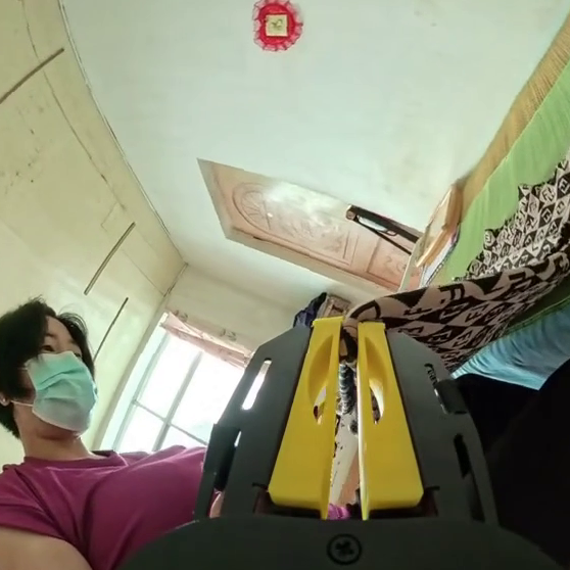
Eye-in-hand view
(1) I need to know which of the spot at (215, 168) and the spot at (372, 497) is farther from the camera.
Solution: The spot at (215, 168)
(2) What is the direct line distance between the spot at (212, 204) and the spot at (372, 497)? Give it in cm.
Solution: 316 centimeters
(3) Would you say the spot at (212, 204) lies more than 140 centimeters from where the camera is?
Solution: Yes
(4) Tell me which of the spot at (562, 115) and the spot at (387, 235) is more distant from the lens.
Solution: The spot at (387, 235)
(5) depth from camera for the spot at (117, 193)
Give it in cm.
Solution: 295 centimeters
